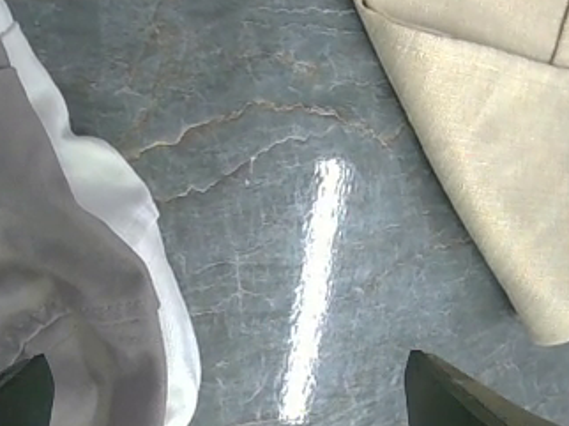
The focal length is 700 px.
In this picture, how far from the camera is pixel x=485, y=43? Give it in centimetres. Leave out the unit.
33.0
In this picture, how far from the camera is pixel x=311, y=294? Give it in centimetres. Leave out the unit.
30.7
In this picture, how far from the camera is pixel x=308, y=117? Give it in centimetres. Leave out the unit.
29.0
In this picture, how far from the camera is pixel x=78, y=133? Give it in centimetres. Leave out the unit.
24.1
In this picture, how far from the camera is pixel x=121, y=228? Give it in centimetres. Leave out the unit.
22.2
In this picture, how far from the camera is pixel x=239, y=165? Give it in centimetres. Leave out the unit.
27.7
